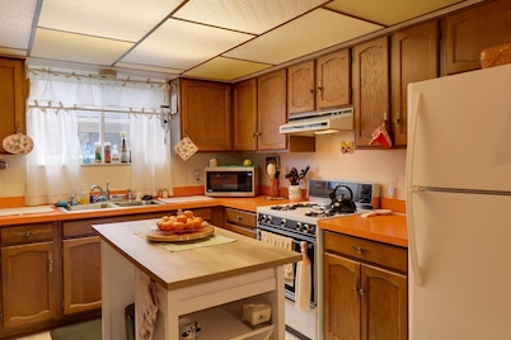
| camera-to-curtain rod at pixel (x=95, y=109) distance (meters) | 3.8 |
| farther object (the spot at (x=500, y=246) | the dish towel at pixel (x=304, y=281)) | dish towel at pixel (x=304, y=281) |
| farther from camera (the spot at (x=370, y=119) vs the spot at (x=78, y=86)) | spot at (x=78, y=86) |
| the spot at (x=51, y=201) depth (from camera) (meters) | 3.6 |
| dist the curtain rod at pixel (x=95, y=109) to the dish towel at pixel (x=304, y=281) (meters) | 2.3 |
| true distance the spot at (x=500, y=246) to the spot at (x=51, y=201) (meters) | 3.2 |
